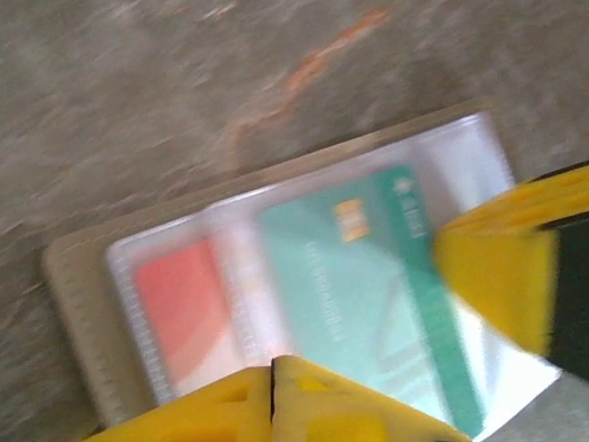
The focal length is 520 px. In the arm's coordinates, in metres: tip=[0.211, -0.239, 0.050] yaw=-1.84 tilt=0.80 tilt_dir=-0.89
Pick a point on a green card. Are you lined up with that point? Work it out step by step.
Green card: pixel (347, 300)
Going straight down, the gripper lands at: (214, 365)
Gap right in the picture ≈ 0.037 m
Gap up in the picture ≈ 0.014 m
Picture right, in the arm's axes = (cos(yaw), sin(yaw)) = (cos(-1.84), sin(-1.84)) = (-0.266, -0.964)
Picture up, in the arm's axes = (-sin(yaw), cos(yaw)) = (0.964, -0.266)
Move = gap right × picture right + gap up × picture up = 0.037 × (-0.266, -0.964) + 0.014 × (0.964, -0.266) = (0.004, -0.039) m
Goal = tip + move = (0.211, -0.239) + (0.004, -0.039) = (0.215, -0.278) m
Length of the move = √(0.004² + (-0.039)²) = 0.039 m
Lined up (within 0.02 m)? 0.039 ≥ 0.02, so no
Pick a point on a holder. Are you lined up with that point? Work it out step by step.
Holder: pixel (79, 288)
Going straight down, the gripper lands at: (214, 365)
Gap right in the picture ≈ -0.029 m
Gap up in the picture ≈ 0.018 m
Picture right, in the arm's axes = (cos(yaw), sin(yaw)) = (cos(-1.84), sin(-1.84)) = (-0.266, -0.964)
Picture up, in the arm's axes = (-sin(yaw), cos(yaw)) = (0.964, -0.266)
Move = gap right × picture right + gap up × picture up = -0.029 × (-0.266, -0.964) + 0.018 × (0.964, -0.266) = (0.025, 0.023) m
Goal = tip + move = (0.211, -0.239) + (0.025, 0.023) = (0.236, -0.216) m
Length of the move = √(0.025² + 0.023²) = 0.034 m
Lined up (within 0.02 m)? 0.034 ≥ 0.02, so no
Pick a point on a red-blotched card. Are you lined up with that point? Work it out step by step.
Red-blotched card: pixel (178, 300)
Going straight down, the gripper lands at: (214, 365)
Gap right in the picture ≈ -0.008 m
Gap up in the picture ≈ 0.015 m
Picture right, in the arm's axes = (cos(yaw), sin(yaw)) = (cos(-1.84), sin(-1.84)) = (-0.266, -0.964)
Picture up, in the arm's axes = (-sin(yaw), cos(yaw)) = (0.964, -0.266)
Move = gap right × picture right + gap up × picture up = -0.008 × (-0.266, -0.964) + 0.015 × (0.964, -0.266) = (0.017, 0.004) m
Goal = tip + move = (0.211, -0.239) + (0.017, 0.004) = (0.228, -0.235) m
Length of the move = √(0.017² + 0.004²) = 0.017 m
Lined up (within 0.02 m)? 0.017 < 0.02, so yes
